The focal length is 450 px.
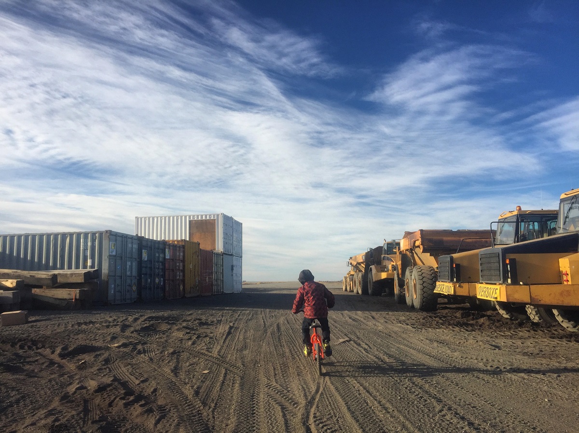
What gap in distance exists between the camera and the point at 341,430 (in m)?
4.00

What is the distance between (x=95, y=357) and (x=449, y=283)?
7930mm

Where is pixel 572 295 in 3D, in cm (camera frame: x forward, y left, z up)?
(709, -449, -126)

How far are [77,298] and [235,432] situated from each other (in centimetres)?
1199

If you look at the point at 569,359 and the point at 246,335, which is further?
the point at 246,335

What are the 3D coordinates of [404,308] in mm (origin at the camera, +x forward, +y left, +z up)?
(15359, -3932, -3154)

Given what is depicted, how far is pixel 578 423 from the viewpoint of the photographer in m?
4.12

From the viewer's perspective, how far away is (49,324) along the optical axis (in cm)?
1052

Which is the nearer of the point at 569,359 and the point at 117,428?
the point at 117,428

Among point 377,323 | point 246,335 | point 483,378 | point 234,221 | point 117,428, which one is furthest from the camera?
point 234,221

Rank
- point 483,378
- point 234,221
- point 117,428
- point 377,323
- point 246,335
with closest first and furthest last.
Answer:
point 117,428
point 483,378
point 246,335
point 377,323
point 234,221

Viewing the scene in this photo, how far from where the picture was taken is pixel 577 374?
5.93 metres

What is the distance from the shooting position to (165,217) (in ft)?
97.7

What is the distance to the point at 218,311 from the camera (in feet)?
49.4

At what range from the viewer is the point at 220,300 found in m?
22.1

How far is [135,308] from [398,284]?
31.6 ft

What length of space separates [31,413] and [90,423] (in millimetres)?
731

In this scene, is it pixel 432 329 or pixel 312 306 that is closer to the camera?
pixel 312 306

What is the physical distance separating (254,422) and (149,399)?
1.38 m

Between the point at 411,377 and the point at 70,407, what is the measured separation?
401cm

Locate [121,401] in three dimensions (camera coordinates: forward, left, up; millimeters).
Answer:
(4777, 1789, -1975)

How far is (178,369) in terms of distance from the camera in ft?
21.1

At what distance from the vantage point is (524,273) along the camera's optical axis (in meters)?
7.89
